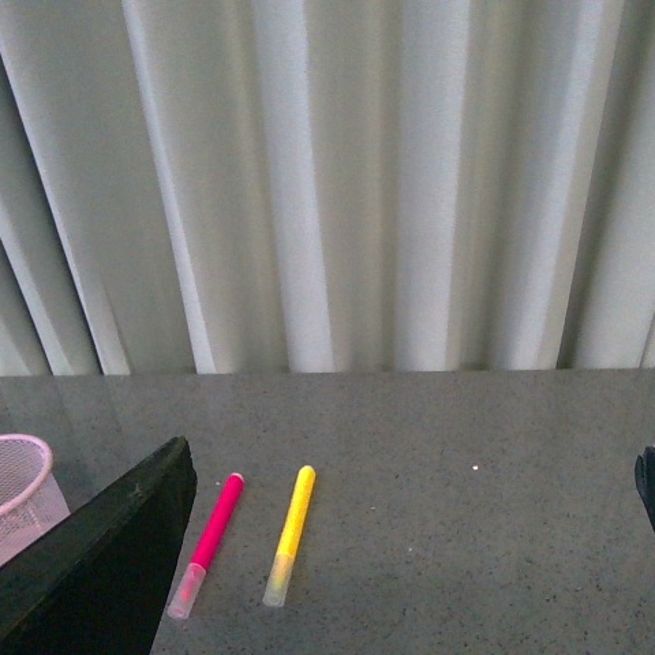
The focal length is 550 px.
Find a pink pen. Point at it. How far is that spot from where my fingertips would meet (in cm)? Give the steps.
Where the fingertips would meet: pixel (406, 456), depth ≈ 10.0 cm
Pink pen: pixel (186, 594), depth ≈ 38.9 cm
Ahead = object depth - fingertip depth = 38.9 - 10.0 = 28.9 cm
Right of the fingertips ≈ -13.6 cm
Down from the fingertips ≈ 16.5 cm
Total distance = sqrt(ahead^2 + right^2 + down^2) = sqrt(28.9^2 + (-13.6)^2 + 16.5^2) = 36.0 cm
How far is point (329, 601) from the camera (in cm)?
38.8
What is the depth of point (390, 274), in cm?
65.4
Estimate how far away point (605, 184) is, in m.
0.579
